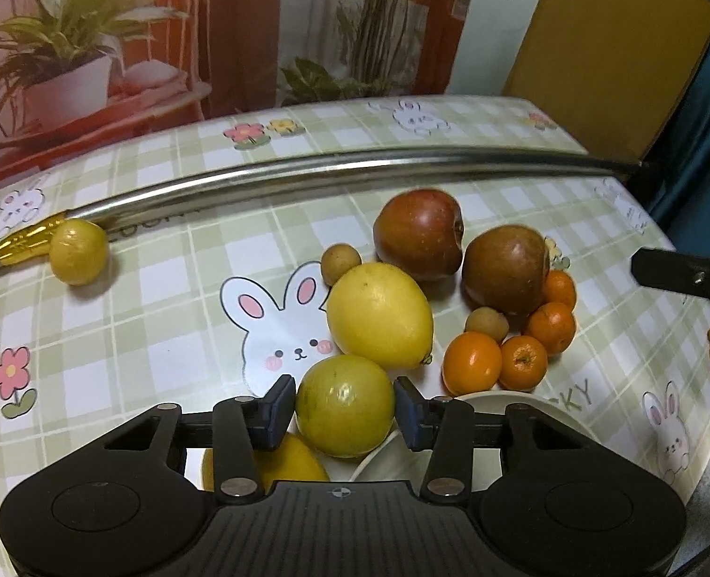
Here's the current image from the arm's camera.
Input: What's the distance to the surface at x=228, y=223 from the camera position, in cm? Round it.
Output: 24 cm
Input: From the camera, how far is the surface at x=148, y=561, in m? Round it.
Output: 0.03 m
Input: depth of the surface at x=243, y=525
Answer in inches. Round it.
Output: 2 in
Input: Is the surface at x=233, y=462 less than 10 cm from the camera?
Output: yes
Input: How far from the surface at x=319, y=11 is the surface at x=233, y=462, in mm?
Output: 600 mm
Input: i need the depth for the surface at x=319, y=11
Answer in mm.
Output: 426 mm
